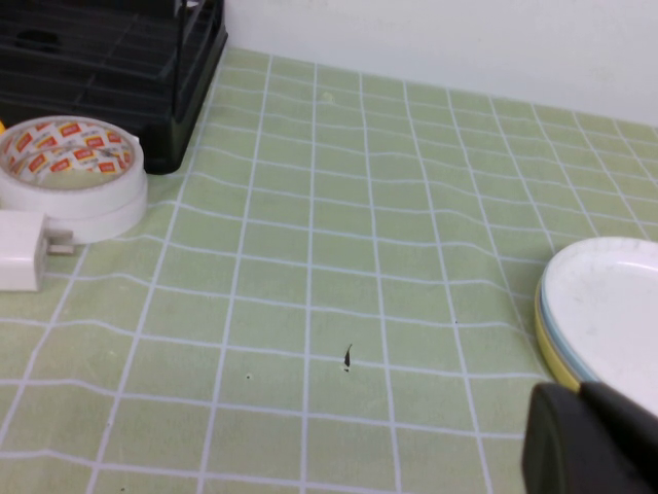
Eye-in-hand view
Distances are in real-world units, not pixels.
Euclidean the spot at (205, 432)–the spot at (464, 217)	28.1 cm.
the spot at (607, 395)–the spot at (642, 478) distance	2.4 cm.
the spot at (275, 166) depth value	49.4 cm.
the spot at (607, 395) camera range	10.7 cm.
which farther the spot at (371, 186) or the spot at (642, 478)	The spot at (371, 186).
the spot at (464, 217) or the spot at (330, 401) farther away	The spot at (464, 217).
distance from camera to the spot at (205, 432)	32.0 cm.
